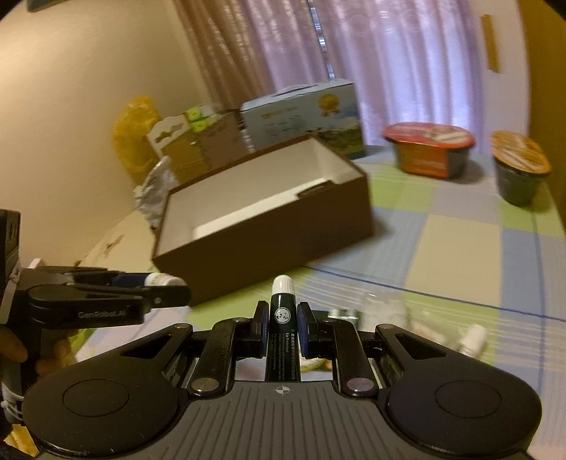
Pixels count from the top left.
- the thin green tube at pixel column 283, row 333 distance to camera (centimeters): 11
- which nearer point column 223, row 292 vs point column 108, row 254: point column 223, row 292
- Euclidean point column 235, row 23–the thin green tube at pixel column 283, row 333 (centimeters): 189
